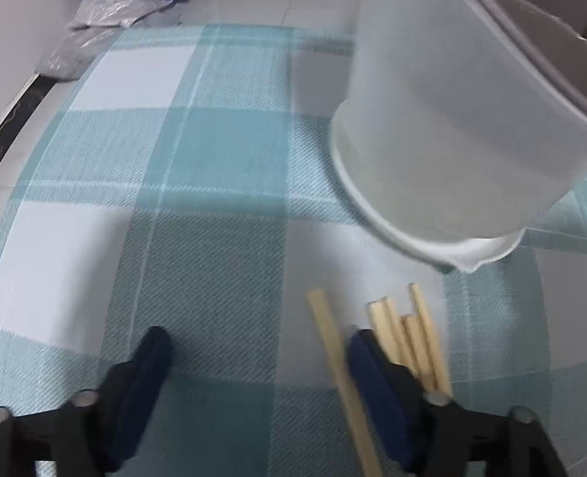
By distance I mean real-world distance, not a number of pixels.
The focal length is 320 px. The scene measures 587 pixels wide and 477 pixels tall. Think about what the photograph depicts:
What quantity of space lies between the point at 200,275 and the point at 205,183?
4.6 cm

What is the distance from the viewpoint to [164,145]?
0.515 feet

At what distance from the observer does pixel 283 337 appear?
0.121 m

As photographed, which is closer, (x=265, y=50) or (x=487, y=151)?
(x=487, y=151)

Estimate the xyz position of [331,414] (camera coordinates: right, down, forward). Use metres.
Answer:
(0.016, 0.066, 0.110)

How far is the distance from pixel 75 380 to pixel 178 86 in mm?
175

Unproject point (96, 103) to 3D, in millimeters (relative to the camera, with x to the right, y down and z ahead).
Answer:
(-124, -91, 168)

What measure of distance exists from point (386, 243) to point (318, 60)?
14.2 cm

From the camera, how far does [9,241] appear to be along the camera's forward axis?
122mm

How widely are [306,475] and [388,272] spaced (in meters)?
0.091

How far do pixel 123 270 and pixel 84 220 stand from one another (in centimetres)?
3.7

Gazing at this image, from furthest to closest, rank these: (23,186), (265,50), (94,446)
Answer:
(265,50), (23,186), (94,446)

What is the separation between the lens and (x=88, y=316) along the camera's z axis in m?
0.114

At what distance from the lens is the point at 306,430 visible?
0.106 meters

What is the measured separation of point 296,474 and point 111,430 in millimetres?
74

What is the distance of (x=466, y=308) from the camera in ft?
0.439

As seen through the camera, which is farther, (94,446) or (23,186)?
(23,186)

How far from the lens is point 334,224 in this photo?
0.478ft

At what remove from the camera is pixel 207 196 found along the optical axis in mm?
146

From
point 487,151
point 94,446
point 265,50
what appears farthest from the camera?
point 265,50

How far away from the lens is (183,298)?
0.406 feet

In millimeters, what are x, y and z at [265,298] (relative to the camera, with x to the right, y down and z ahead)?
(-11, 24, 128)

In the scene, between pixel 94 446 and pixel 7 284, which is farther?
pixel 7 284
